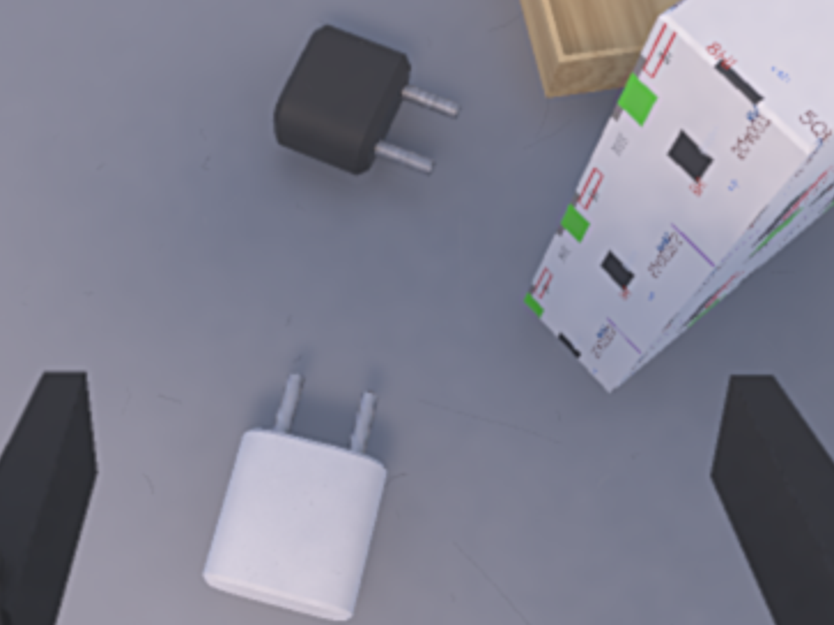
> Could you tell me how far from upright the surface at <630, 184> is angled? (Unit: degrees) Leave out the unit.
0
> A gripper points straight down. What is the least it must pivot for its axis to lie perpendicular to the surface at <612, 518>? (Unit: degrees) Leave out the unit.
0
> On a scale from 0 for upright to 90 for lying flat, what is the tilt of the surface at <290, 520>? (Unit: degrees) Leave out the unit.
90
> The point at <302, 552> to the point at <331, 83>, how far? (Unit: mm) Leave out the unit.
123
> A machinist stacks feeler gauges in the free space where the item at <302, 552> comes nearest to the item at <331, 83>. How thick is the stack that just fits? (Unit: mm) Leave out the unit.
60
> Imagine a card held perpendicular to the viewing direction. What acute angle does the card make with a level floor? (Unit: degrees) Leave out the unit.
21
